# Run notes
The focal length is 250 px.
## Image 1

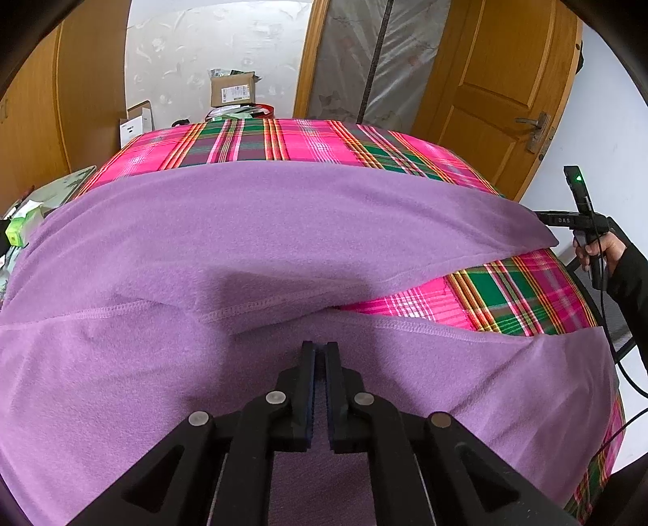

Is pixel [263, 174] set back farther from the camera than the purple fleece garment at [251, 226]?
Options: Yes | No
Yes

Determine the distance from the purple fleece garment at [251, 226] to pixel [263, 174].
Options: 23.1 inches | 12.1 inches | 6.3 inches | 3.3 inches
3.3 inches

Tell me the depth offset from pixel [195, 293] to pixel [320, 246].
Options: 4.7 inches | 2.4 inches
2.4 inches

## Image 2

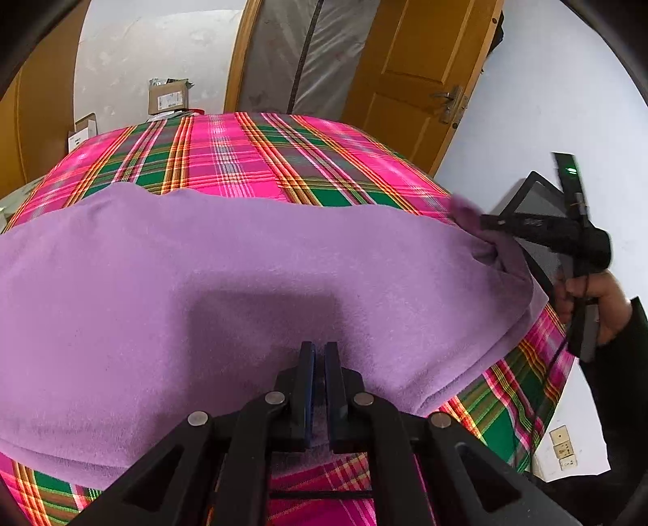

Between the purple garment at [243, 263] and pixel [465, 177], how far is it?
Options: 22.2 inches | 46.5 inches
46.5 inches

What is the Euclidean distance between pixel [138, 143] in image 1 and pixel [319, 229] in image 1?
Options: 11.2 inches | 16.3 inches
16.3 inches

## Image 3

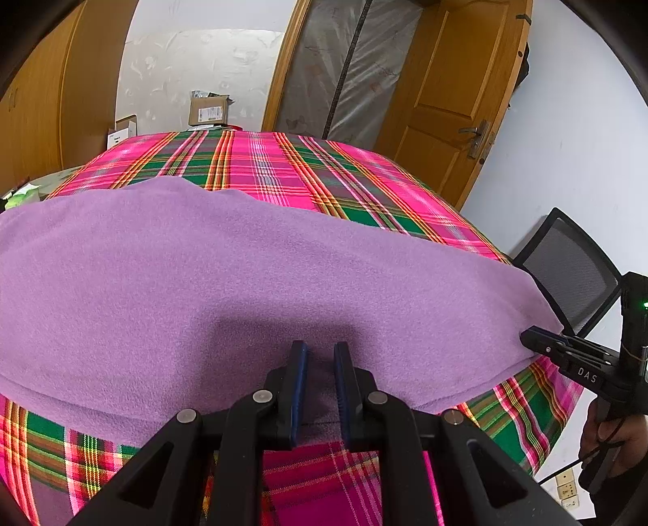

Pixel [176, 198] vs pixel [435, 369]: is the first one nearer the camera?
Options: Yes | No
No

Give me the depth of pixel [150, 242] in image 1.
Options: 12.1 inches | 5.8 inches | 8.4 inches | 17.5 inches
5.8 inches

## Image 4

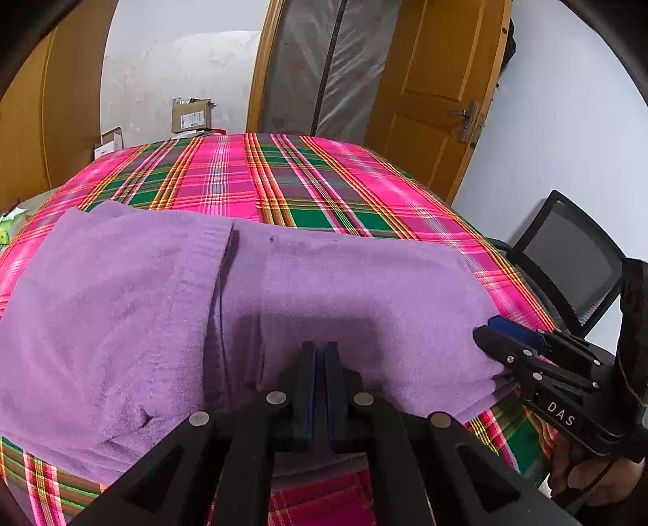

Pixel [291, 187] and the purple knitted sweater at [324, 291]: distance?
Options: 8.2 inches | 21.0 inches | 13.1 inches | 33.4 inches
8.2 inches

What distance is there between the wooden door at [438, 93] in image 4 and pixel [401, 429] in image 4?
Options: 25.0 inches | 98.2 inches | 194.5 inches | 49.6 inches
49.6 inches

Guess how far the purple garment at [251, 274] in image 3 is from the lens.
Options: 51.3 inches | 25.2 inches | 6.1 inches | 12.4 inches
6.1 inches

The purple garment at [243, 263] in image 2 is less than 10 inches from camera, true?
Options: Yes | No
Yes

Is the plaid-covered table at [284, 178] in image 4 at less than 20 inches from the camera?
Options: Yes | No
Yes

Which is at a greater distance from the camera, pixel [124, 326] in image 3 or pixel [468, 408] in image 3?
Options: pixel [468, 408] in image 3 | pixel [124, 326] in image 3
pixel [468, 408] in image 3

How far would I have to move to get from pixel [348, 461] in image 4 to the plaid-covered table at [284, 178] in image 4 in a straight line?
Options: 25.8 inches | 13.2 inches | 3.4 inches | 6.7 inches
13.2 inches

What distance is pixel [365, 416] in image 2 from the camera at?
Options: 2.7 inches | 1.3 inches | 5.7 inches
2.7 inches

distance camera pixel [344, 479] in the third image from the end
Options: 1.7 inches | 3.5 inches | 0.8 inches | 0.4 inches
3.5 inches

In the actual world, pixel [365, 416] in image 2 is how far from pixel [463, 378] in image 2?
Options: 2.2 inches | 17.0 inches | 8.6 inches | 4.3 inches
4.3 inches

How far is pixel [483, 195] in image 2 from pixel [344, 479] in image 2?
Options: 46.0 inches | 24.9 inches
46.0 inches

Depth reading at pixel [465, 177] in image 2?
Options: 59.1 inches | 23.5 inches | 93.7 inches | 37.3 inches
37.3 inches

